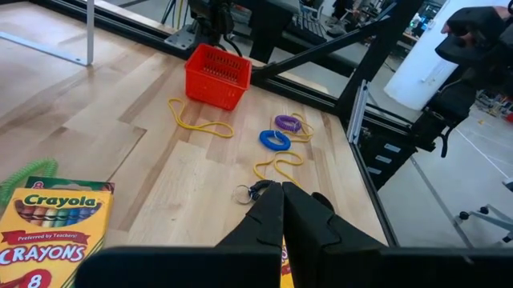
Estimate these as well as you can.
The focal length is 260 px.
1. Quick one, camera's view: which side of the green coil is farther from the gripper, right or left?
left
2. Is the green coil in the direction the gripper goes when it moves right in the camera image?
no
